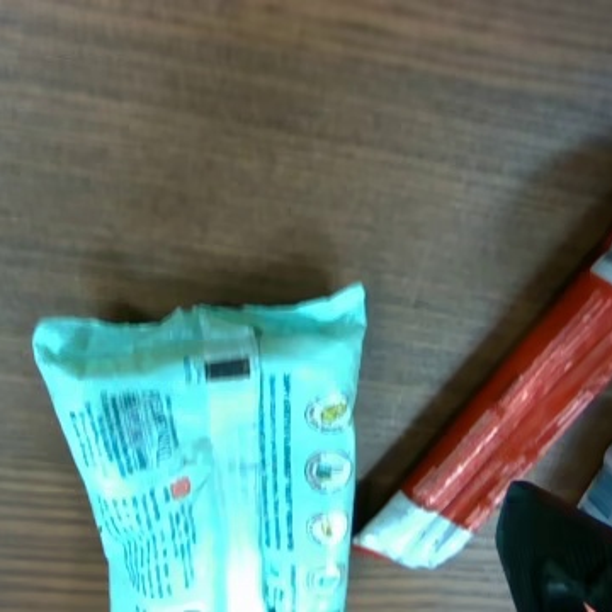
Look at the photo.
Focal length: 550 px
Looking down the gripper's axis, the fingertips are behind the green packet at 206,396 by 3.4 cm.
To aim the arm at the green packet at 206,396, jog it 0.6 cm to the left and 0.0 cm up.
